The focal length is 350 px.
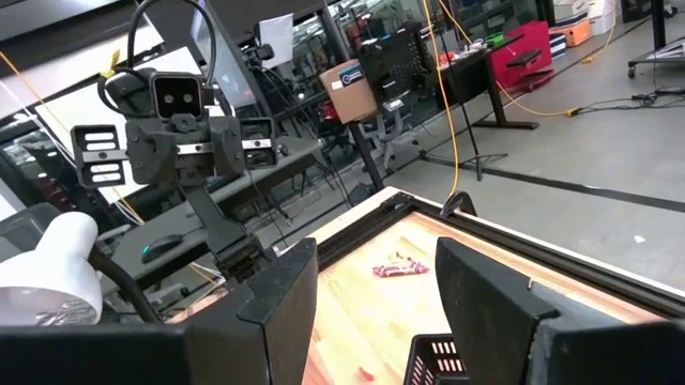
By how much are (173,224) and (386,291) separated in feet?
3.071

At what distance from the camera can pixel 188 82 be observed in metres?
0.362

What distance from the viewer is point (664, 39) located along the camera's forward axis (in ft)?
10.242

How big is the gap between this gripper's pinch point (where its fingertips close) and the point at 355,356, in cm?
41.9

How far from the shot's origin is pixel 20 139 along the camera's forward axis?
2762mm

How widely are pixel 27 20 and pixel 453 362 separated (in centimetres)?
356.3

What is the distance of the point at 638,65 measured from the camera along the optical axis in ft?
10.582

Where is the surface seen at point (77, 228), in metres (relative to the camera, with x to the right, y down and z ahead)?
(-0.367, 0.049, 0.463)

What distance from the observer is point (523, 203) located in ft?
6.900

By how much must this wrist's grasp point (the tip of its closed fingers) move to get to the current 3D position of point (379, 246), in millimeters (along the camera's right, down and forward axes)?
(50, 91, 587)

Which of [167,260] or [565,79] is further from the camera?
[565,79]

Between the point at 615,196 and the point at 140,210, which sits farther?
the point at 140,210

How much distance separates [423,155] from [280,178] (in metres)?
2.548

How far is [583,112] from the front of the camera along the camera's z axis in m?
2.868

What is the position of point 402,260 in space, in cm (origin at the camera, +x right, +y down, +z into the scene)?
(9.7, 12.3, 62.4)

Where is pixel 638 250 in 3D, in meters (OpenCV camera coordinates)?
(1.237, 0.251, 1.464)

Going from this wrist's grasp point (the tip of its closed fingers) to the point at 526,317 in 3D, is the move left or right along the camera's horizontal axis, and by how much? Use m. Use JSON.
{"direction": "right", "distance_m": 0.021}

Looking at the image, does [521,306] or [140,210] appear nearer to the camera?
[521,306]

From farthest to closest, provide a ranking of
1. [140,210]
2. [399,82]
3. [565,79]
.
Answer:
[565,79] → [140,210] → [399,82]

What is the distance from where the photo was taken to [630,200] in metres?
1.753

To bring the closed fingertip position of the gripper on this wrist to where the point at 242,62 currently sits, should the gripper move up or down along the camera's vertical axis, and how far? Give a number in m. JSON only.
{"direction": "up", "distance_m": 0.427}

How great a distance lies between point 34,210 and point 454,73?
293.5 cm

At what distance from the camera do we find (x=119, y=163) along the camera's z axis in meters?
0.327

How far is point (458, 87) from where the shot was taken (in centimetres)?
322.3

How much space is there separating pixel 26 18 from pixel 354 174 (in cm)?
290.7

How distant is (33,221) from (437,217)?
223.1 centimetres

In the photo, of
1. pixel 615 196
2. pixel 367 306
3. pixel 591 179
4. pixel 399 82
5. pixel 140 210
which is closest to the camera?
pixel 367 306
